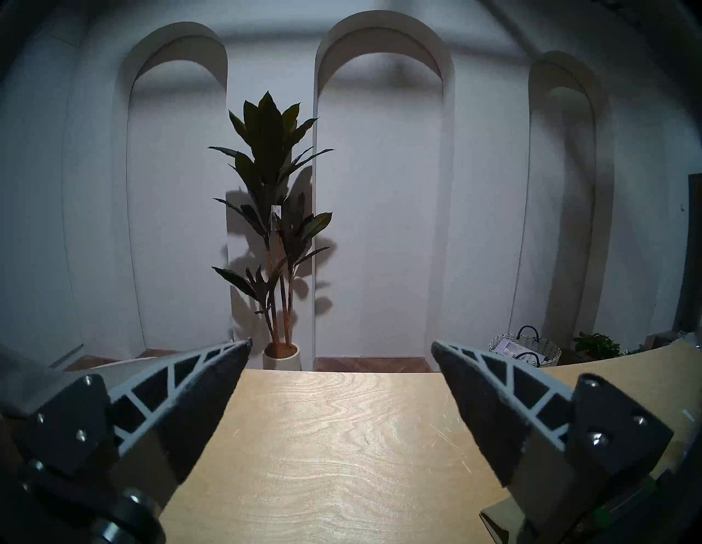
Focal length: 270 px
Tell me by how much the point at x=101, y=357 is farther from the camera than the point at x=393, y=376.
The point at x=101, y=357 is 1.24 metres farther back.
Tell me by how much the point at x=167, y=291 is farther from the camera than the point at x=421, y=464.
The point at x=167, y=291 is 1.50 metres farther back.
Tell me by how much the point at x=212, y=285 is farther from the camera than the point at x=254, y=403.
The point at x=212, y=285 is 1.41 metres farther back.
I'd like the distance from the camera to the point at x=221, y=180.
I'd say 1.63 metres.
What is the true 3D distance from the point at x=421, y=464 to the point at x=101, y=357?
roughly 2.39 metres
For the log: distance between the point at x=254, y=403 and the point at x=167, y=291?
Estimated: 1.80 metres.
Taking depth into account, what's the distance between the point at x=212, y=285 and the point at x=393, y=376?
Looks like 1.67 metres.
